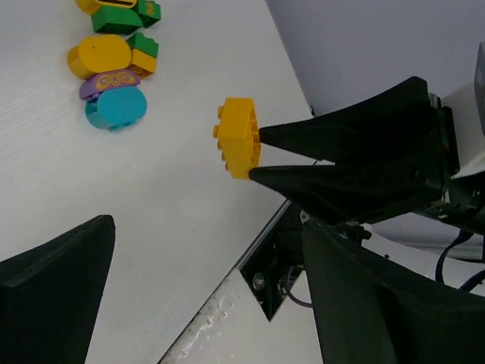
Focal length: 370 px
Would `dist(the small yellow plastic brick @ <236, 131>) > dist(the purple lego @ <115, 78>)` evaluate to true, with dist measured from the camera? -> no
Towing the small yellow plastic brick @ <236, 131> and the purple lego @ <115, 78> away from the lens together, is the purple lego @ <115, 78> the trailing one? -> no
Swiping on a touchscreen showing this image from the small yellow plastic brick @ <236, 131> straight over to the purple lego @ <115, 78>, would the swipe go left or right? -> left
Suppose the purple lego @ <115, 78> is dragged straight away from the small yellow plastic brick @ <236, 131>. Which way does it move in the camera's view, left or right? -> left
